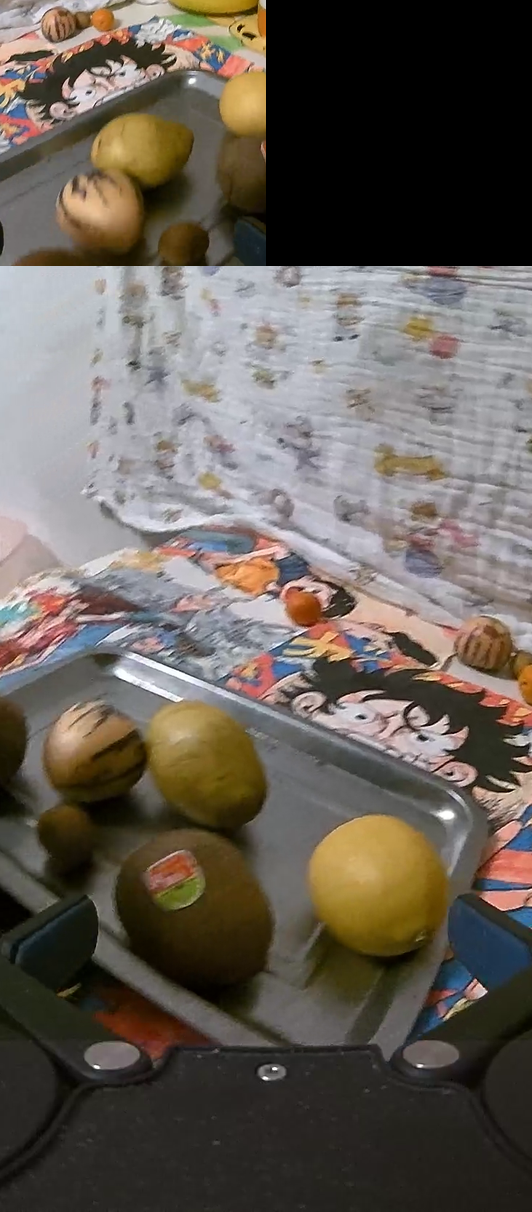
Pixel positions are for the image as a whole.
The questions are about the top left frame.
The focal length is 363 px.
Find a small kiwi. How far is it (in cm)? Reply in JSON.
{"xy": [184, 245], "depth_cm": 19.7}
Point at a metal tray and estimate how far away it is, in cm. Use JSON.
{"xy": [27, 179], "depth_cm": 28.8}
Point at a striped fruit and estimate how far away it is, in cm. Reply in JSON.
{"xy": [99, 212], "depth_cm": 20.0}
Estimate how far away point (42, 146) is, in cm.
30.7
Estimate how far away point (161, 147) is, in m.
0.242
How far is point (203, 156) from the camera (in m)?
0.286
